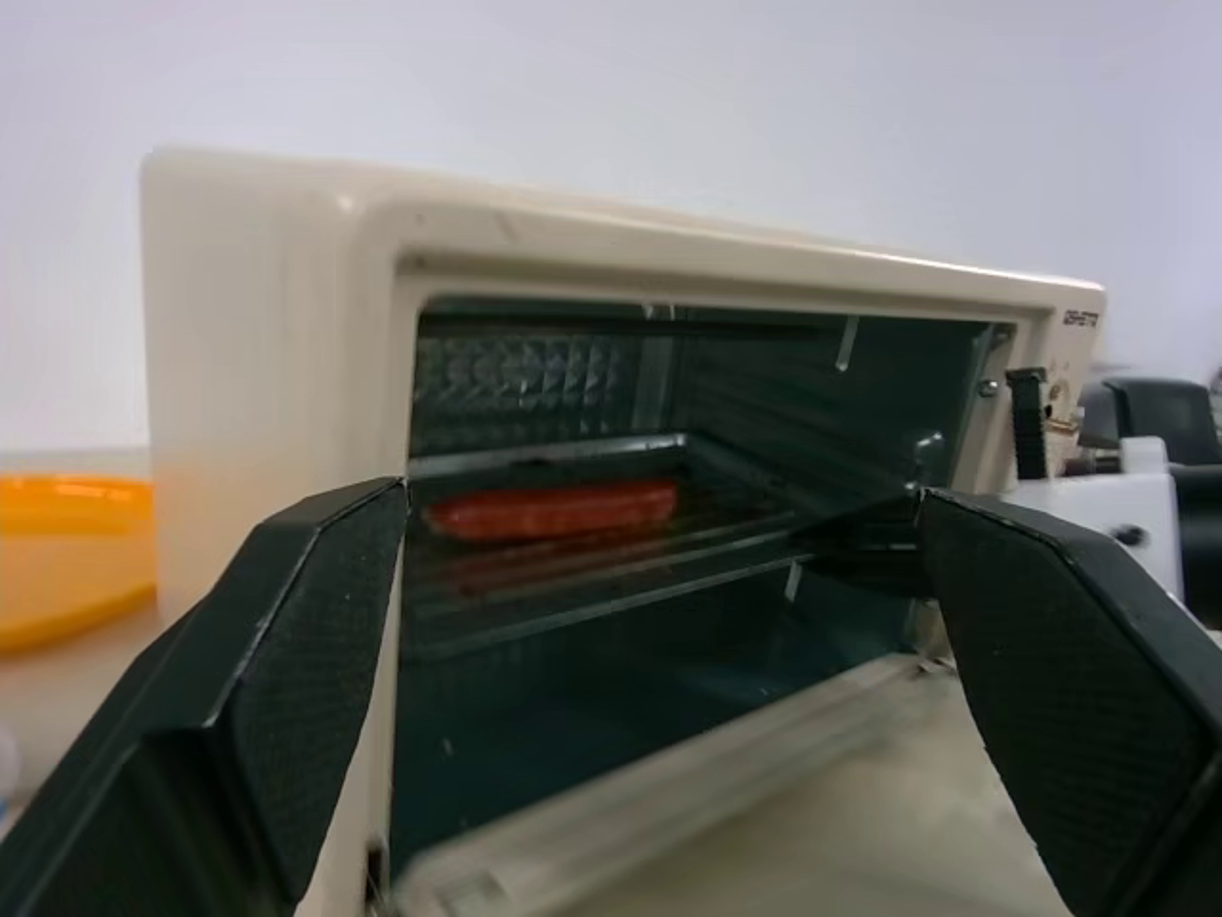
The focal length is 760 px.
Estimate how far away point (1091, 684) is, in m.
0.067
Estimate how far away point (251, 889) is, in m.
0.063
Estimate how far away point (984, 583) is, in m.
0.086
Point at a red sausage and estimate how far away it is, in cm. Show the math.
Pixel: (548, 509)
Edges: (426, 521), (676, 504)
Size in pixels = sqrt((676 - 426)**2 + (521 - 504)**2) = 251 px
Physical size ~ 12.6 cm
Depth = focal length * physical size / size in pixels = 760 * 12.6 / 251 = 38.2 cm
